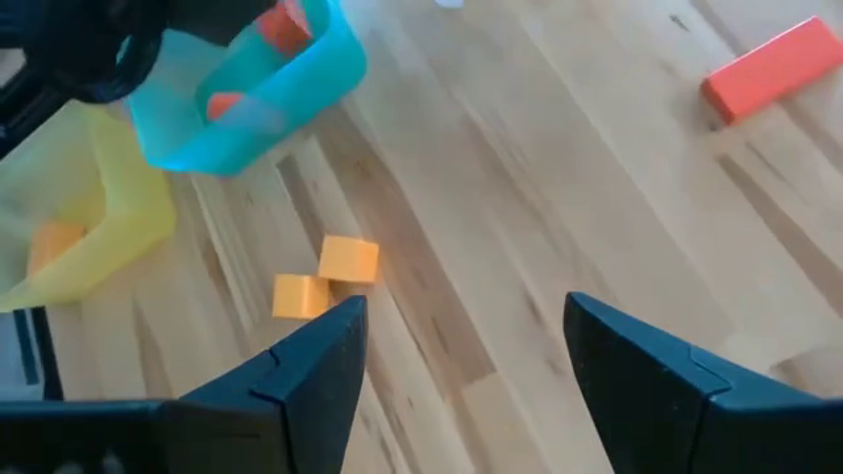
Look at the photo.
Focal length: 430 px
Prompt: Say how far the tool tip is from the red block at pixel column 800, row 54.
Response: 10.2 in.

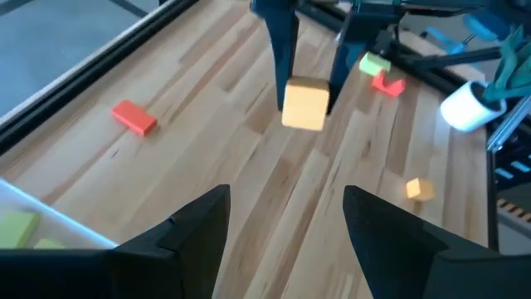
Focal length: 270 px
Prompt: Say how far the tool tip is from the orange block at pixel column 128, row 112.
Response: 14.9 in.

